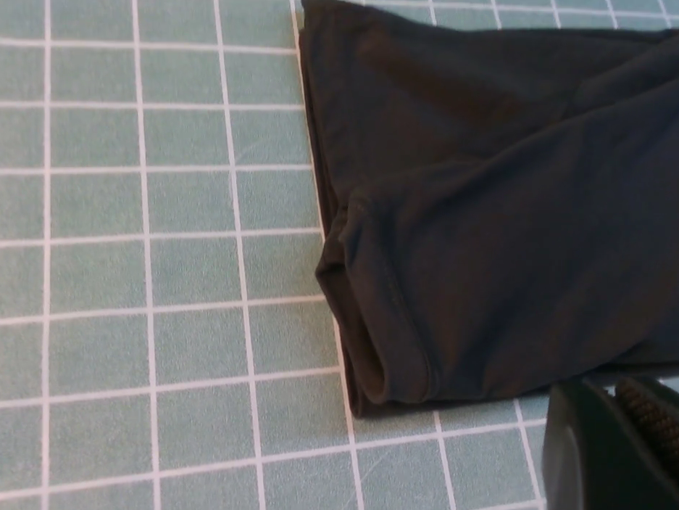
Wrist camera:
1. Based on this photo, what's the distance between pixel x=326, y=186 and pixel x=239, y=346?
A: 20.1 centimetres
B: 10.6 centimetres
B: 10.6 centimetres
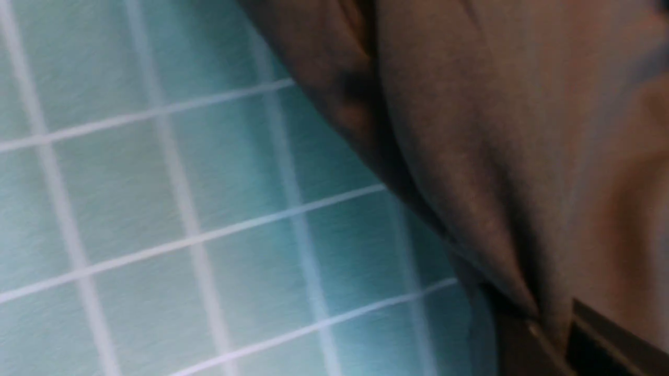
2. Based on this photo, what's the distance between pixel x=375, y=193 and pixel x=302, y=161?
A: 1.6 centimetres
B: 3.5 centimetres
B: 3.5 centimetres
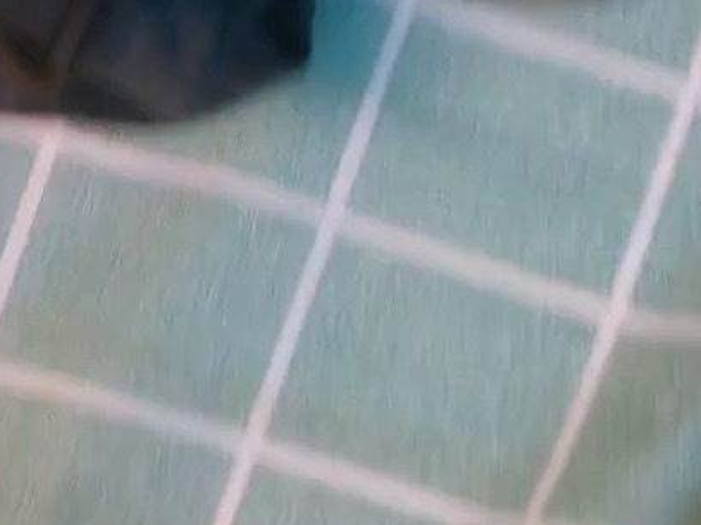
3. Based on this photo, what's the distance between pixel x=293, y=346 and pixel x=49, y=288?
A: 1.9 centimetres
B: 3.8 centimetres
B: 3.8 centimetres
